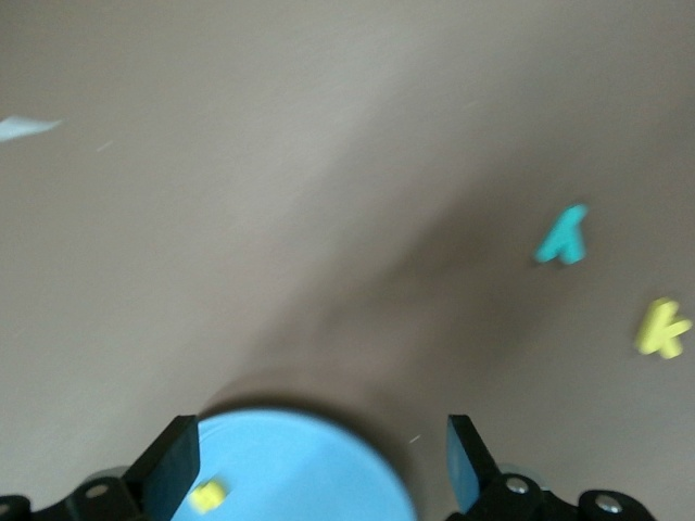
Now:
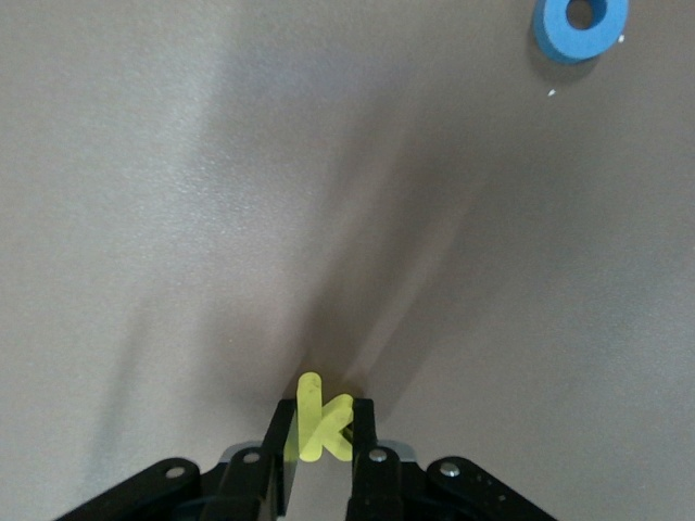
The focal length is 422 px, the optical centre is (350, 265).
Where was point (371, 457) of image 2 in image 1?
on the gripper
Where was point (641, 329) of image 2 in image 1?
out of view
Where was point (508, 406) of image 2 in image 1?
out of view
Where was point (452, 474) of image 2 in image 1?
on the gripper
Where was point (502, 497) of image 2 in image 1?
on the gripper
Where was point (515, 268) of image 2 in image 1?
out of view
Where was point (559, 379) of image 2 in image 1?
out of view
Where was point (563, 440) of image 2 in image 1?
out of view
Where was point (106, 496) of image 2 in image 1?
on the gripper
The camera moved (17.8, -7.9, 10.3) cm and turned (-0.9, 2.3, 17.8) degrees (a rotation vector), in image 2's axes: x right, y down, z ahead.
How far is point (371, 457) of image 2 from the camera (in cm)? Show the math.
Same point in image 1: it moves with the camera, so can't triangulate
Estimated depth ~ 11.7 cm
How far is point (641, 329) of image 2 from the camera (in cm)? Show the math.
Same point in image 1: out of view, so can't triangulate
Estimated depth ~ 15.3 cm
